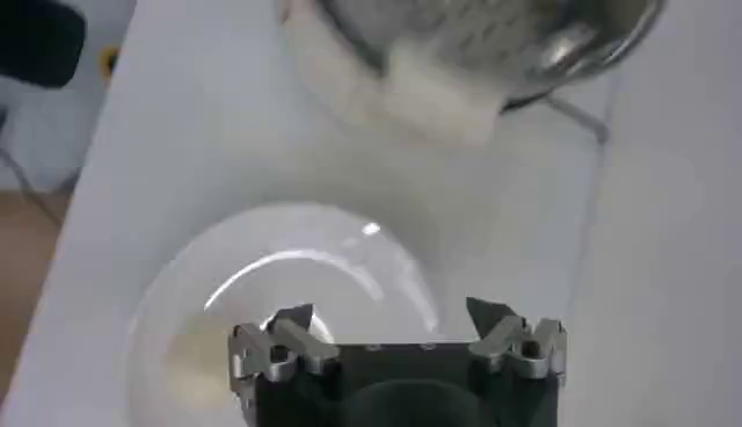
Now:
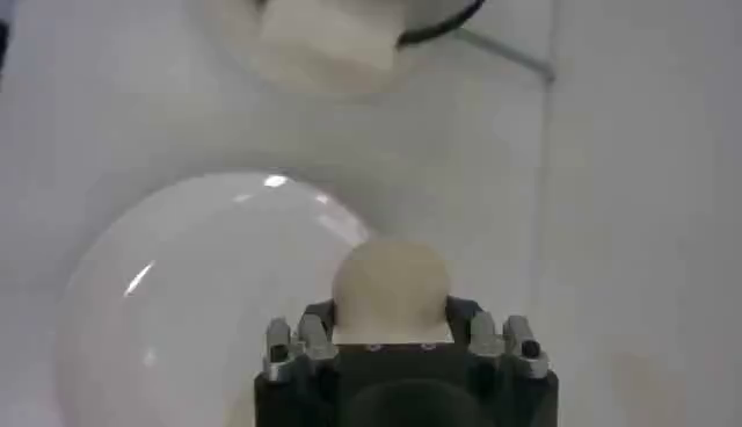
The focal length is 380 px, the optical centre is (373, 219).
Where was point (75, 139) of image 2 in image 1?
[162, 157]
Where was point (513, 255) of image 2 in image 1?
[548, 306]
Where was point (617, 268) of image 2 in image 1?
[655, 338]
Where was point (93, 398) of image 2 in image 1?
[152, 403]
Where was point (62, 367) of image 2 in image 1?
[129, 371]
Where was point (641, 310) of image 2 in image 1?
[677, 385]
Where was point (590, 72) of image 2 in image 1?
[646, 139]
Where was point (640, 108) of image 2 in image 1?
[696, 186]
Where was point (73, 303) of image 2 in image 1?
[146, 313]
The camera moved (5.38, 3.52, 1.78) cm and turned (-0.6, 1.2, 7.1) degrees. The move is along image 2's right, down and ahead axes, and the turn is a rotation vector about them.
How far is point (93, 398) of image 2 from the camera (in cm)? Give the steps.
Match in image 1: (152, 403)
Lens distortion: small
Corrected for the turn = (152, 403) rotated by (0.6, -1.2, -7.1) degrees = (167, 427)
Parallax in x = 167 − 93 = 74 px
Pixels from centre = 167 − 373 = -206 px
Depth = (focal length × move right − pixels from centre × move ahead) / parallax = (380 × 5.38 − (-206) × 1.78) / 74 = (2044.4 − (-366.68)) / 74 = 2411.08 / 74 = 32.6 cm
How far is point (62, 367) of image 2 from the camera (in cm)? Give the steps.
Match in image 1: (129, 371)
Lens distortion: small
Corrected for the turn = (129, 371) rotated by (0.6, -1.2, -7.1) degrees = (140, 398)
Parallax in x = 140 − 62 = 78 px
Pixels from centre = 140 − 373 = -233 px
Depth = (focal length × move right − pixels from centre × move ahead) / parallax = (380 × 5.38 − (-233) × 1.78) / 78 = (2044.4 − (-414.74)) / 78 = 2459.14 / 78 = 31.5 cm
